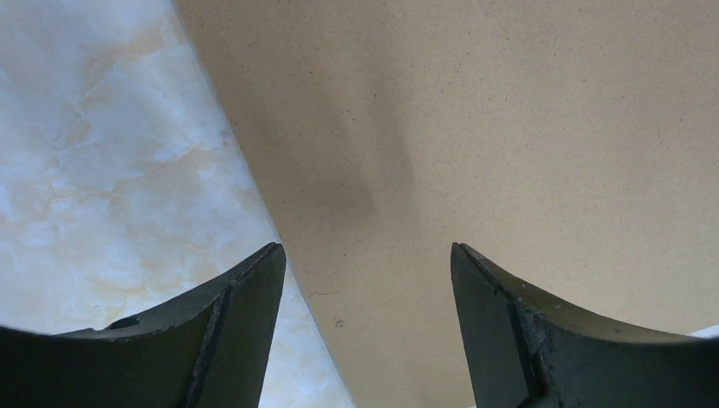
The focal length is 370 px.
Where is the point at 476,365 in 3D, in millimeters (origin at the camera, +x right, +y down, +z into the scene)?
(37, 51, 117)

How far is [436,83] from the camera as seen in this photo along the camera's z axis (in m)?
0.171

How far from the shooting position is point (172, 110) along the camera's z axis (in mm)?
164

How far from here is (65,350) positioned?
0.045 meters

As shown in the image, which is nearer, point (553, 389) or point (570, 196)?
point (553, 389)

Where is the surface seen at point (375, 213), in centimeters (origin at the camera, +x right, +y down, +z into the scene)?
(0.9, 0.5, 19.5)

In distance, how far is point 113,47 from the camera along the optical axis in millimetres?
152

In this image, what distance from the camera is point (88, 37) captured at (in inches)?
5.90

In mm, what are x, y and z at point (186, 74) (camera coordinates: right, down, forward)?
(-74, -55, 159)

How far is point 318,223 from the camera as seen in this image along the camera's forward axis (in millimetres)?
194

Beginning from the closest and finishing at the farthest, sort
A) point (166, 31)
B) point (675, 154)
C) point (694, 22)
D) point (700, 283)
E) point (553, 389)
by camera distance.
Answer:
1. point (553, 389)
2. point (166, 31)
3. point (694, 22)
4. point (675, 154)
5. point (700, 283)

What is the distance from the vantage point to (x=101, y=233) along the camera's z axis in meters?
0.184

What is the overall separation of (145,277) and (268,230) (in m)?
0.070

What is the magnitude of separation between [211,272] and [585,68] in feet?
0.705

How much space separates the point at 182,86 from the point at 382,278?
0.138m

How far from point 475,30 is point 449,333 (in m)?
0.173

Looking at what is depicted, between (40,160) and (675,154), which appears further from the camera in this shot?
(675,154)

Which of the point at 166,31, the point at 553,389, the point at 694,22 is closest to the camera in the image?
the point at 553,389

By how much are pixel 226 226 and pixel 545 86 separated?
172mm

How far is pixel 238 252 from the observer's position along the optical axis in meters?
0.196

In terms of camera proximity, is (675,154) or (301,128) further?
(675,154)

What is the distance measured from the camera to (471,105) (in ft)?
0.582
